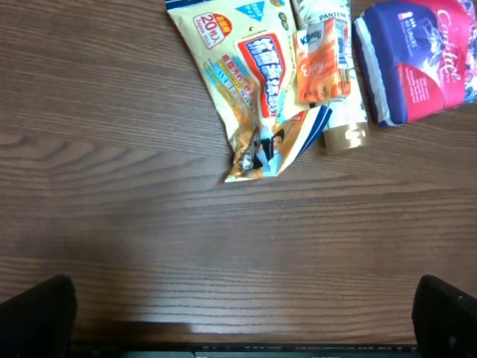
Input: Where does the orange packet at (324, 85) sit laterally compared with the fingertips? Reply in plain English.
Output: The sideways correction needed to align the end effector with the orange packet at (324, 85) is 8.5 centimeters right.
Input: Which horizontal and vertical shift centers the end effector on the blue-and-red Carefree liner pack at (419, 45)? Reply in plain English.
Output: The alignment correction needed for the blue-and-red Carefree liner pack at (419, 45) in the gripper frame is 19.1 centimeters right and 5.1 centimeters up.
Input: whats the distance gripper tips -> the snack pouch at (236, 31)
Reply in plain English.
Output: Right now, the snack pouch at (236, 31) is 28.6 centimeters from the gripper tips.
Input: Does the hand have to go higher or lower in its camera image to point at the orange packet at (324, 85)? Reply in plain English.
Output: In the camera picture, the jaws need to travel toward the orange packet at (324, 85) by going up.
Input: What forward distance along the gripper's pointing direction separates the fingertips from the orange packet at (324, 85)? Reply in plain English.
Output: Measured along the approach axis, the fingertips are short of the orange packet at (324, 85) by 25.7 centimeters.
Input: Along the approach direction, how far is the blue-and-red Carefree liner pack at (419, 45) past the fingertips? Reply in plain English.
Output: Along where the gripper points, the separation between its tips and the blue-and-red Carefree liner pack at (419, 45) is 29.5 centimeters.
